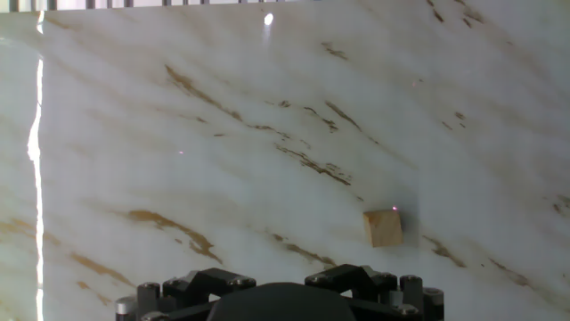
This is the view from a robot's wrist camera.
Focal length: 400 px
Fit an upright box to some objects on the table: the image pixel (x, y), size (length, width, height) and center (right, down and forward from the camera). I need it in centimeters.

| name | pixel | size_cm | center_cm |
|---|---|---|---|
| wooden block | [382, 227] | [3.3, 3.3, 2.6] | [9.8, 6.7, 41.0] |

